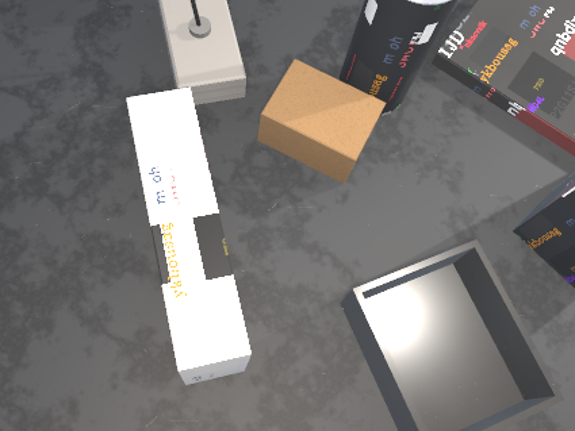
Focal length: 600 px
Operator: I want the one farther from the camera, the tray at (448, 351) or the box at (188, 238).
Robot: The tray sits farther back.
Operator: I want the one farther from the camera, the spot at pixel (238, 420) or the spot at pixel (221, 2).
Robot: The spot at pixel (221, 2) sits farther back.
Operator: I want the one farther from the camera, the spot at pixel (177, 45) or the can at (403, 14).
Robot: The spot at pixel (177, 45) sits farther back.
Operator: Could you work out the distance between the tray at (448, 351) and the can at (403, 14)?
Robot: I get 0.220 m.
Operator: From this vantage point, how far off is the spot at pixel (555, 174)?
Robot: It's about 0.468 m away.
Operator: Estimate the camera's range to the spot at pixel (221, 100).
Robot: 0.457 m, roughly.
